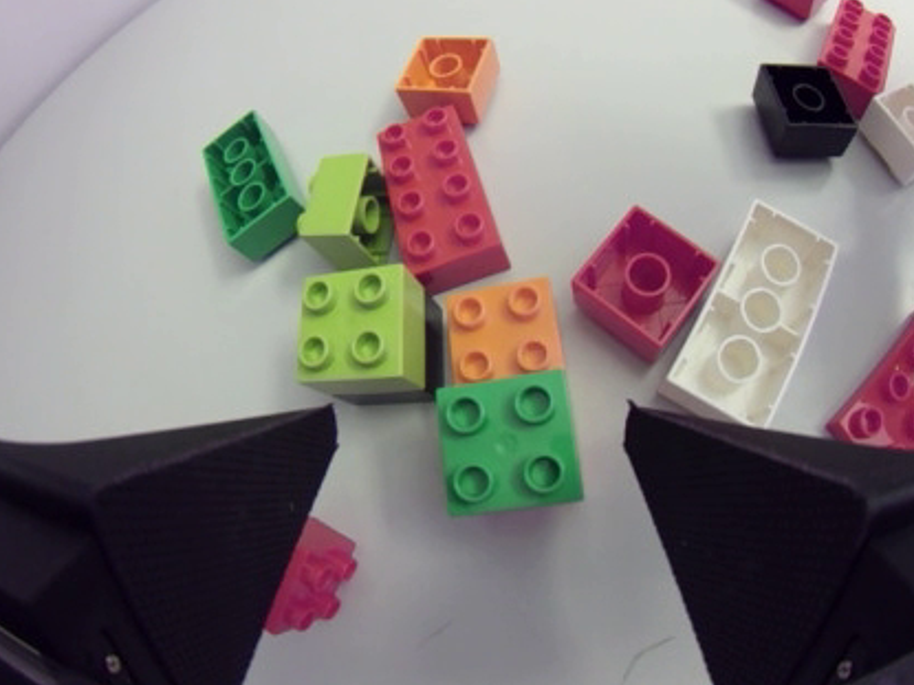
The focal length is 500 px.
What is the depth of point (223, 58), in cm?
26.8
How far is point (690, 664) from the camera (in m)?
0.108
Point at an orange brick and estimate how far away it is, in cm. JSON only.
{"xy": [503, 318], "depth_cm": 14.2}
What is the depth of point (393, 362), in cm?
12.5
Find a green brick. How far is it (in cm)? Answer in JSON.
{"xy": [503, 417], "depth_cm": 11.3}
